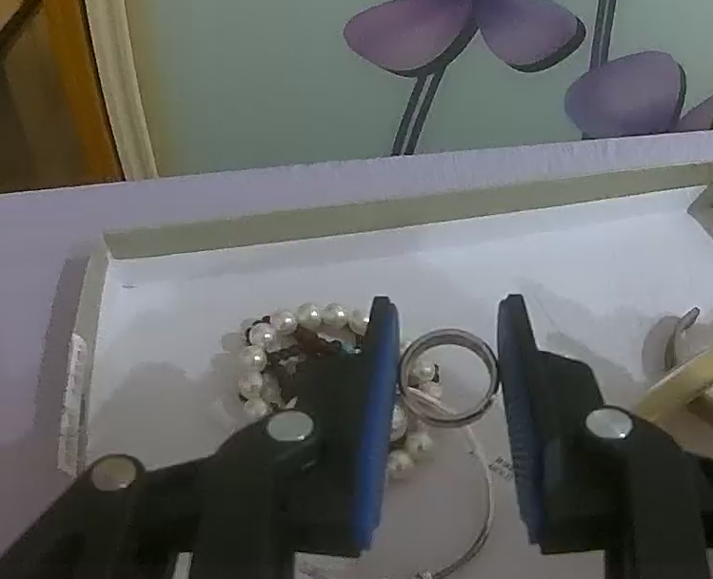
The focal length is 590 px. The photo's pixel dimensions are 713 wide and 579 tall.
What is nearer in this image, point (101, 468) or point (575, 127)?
point (101, 468)

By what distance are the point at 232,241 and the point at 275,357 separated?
5.3 centimetres

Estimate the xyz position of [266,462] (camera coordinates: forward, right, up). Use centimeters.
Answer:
(7.9, -1.3, -2.5)

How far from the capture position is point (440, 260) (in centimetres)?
23.8

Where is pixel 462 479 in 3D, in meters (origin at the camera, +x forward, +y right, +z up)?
(0.179, 0.032, -0.062)

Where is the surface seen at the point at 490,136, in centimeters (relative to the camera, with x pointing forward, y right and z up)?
(69.9, 16.7, 19.0)

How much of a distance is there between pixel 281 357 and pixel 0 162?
1.813m

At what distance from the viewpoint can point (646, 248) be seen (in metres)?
0.242

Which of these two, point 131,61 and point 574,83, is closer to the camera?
point 131,61

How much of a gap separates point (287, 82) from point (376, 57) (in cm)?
10.1

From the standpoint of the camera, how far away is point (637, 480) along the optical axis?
67 mm

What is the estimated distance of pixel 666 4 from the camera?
576mm

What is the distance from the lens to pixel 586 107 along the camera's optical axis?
68.3 centimetres

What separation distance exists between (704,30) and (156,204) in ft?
2.322

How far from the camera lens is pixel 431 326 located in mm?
218

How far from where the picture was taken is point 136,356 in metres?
0.208

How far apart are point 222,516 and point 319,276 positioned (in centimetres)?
16.6

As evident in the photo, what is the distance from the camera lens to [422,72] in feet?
2.022

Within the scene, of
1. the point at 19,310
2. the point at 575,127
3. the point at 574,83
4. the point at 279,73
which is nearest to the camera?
the point at 19,310

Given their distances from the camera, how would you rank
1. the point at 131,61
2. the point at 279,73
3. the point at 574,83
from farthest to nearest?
the point at 574,83 → the point at 279,73 → the point at 131,61

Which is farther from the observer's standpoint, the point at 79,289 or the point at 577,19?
the point at 577,19

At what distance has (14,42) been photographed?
7.028 ft
